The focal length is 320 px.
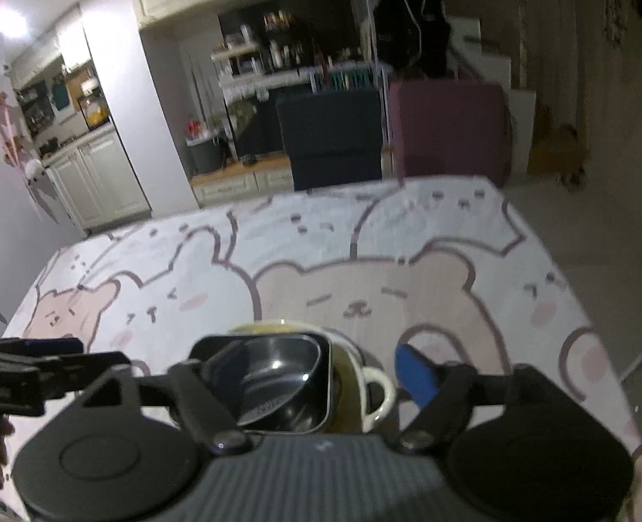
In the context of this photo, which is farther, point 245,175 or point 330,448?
point 245,175

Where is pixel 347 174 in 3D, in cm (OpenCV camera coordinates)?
(10.6, -35.3, 125.7)

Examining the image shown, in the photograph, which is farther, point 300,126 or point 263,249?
point 300,126

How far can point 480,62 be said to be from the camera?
1559 millimetres

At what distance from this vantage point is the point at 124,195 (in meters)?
2.24

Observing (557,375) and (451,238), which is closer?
(557,375)

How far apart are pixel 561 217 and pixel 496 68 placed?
107.7 centimetres

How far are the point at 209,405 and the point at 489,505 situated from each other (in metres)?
0.06

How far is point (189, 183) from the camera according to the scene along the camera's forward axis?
2.19 meters

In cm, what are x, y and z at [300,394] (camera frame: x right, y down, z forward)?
(-1.6, 10.1, 22.5)

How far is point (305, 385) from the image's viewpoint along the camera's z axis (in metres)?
0.23

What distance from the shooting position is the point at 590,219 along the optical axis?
1.56m

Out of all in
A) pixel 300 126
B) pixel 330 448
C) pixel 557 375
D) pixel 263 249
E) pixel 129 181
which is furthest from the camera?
pixel 129 181

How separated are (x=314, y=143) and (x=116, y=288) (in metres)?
0.90

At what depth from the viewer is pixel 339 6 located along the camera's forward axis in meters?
1.72

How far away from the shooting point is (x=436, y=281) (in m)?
0.41

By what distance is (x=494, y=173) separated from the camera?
1919 millimetres

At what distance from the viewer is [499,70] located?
157.4 centimetres

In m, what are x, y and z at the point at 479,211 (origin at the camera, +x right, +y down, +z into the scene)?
(0.288, -0.093, 0.519)

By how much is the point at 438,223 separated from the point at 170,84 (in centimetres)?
223.7

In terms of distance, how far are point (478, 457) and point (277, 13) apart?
2.24 m

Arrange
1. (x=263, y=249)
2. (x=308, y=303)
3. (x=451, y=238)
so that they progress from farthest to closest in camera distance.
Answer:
(x=263, y=249)
(x=451, y=238)
(x=308, y=303)

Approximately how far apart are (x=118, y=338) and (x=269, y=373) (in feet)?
1.05
